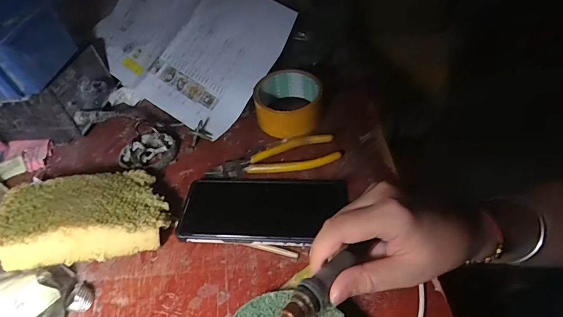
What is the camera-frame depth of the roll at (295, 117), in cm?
47.3
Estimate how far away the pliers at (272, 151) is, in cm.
43.0
